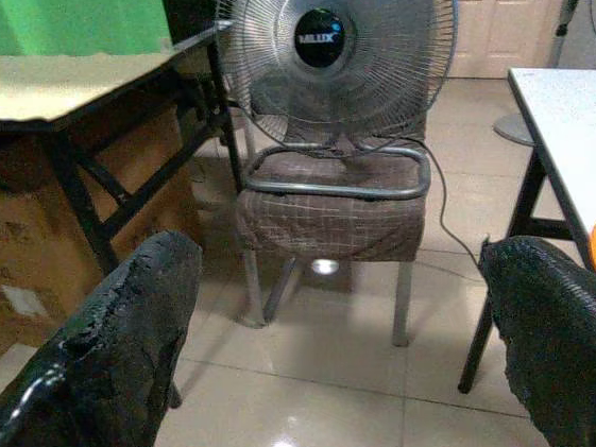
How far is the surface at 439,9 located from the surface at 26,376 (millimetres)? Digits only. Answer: 837
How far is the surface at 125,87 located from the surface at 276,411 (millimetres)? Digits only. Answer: 692
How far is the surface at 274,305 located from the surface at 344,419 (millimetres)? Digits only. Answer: 359
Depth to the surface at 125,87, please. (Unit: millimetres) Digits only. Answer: 659
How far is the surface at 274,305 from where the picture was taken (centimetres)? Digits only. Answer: 114.1
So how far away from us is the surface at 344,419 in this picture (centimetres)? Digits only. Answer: 87.9
